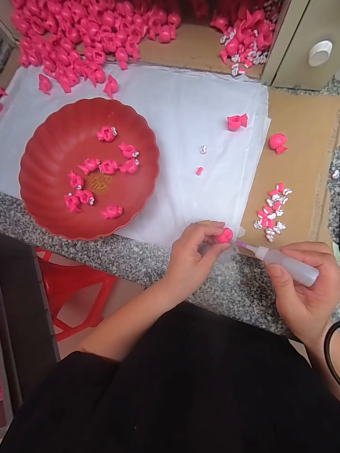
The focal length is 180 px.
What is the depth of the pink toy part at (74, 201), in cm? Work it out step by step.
Endpoints: (71, 193), (71, 212)
True span ≈ 3.6 cm
Apparent span = 212 − 193 = 19 px
Distance = focal length × true span ÷ apparent span = 180 × 3.6 ÷ 19 = 34.1 cm
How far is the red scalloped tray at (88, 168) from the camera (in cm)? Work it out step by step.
Endpoints: (88, 99), (88, 240)
True span ≈ 25.9 cm
Apparent span = 240 − 99 = 141 px
Distance = focal length × true span ÷ apparent span = 180 × 25.9 ÷ 141 = 33.1 cm
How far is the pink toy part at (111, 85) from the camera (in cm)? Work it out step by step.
Endpoints: (109, 75), (112, 99)
True span ≈ 4.9 cm
Apparent span = √((112 − 109)² + (99 − 75)²) = 24 px
Distance = focal length × true span ÷ apparent span = 180 × 4.9 ÷ 24 = 36.8 cm
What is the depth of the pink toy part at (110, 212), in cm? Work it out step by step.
Endpoints: (103, 216), (122, 207)
True span ≈ 3.8 cm
Apparent span = √((122 − 103)² + (216 − 207)²) = 21 px
Distance = focal length × true span ÷ apparent span = 180 × 3.8 ÷ 21 = 32.6 cm
